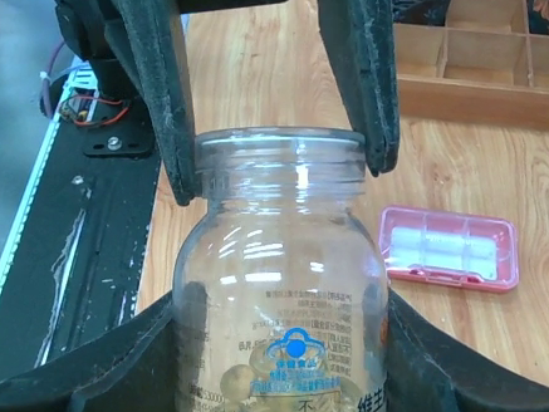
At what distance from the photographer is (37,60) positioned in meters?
0.612

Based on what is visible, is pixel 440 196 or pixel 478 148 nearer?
pixel 440 196

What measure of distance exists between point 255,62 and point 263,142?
514 millimetres

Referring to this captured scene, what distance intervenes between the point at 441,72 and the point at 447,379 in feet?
1.557

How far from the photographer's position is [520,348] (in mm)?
357

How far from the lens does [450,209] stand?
1.434 feet

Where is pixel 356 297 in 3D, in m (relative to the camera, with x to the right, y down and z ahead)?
(0.016, 0.018, 0.096)

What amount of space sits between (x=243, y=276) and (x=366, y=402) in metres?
0.038

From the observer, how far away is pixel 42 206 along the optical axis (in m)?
0.476

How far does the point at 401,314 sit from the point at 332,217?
0.033 m

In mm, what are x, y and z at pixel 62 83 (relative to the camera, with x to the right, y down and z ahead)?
(-243, -140, 585)

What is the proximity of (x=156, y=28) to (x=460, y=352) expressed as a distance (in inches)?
3.89

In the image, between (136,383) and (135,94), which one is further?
(135,94)

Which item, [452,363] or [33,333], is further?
[33,333]

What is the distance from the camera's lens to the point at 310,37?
0.603 m

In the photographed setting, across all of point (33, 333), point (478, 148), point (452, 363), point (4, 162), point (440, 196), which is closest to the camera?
point (452, 363)

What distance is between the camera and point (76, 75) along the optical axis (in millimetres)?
590

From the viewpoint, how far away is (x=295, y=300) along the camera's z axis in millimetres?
92

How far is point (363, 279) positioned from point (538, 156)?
17.53 inches

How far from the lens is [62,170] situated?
0.502 metres

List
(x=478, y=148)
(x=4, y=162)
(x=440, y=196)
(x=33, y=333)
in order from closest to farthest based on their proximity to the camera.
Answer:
(x=33, y=333) → (x=440, y=196) → (x=478, y=148) → (x=4, y=162)

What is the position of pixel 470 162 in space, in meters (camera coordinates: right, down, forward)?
(0.192, -0.042, 0.468)

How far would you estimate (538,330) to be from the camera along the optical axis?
0.363m
